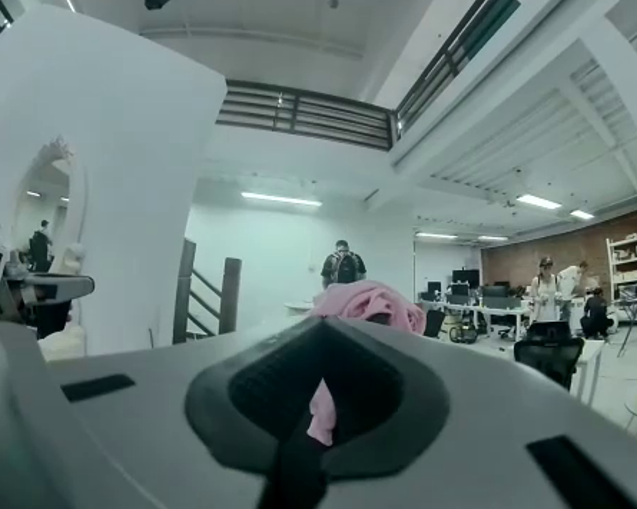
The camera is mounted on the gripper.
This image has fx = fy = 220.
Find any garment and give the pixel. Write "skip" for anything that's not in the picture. (364, 305)
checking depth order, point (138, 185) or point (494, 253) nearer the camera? point (138, 185)
